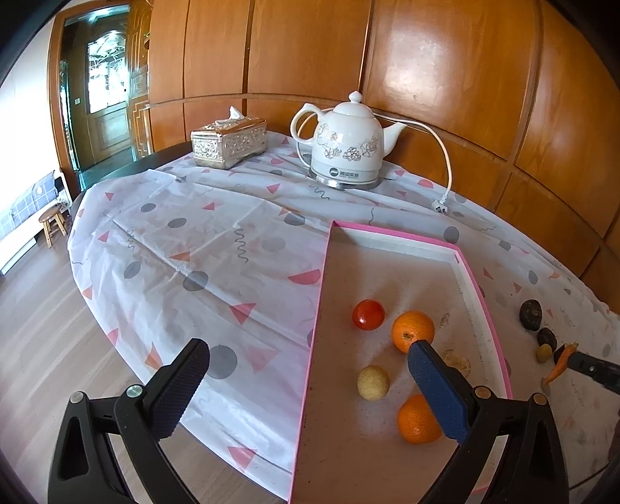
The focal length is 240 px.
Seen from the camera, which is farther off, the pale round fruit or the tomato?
It's the tomato.
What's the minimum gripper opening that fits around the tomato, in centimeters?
About 3 cm.
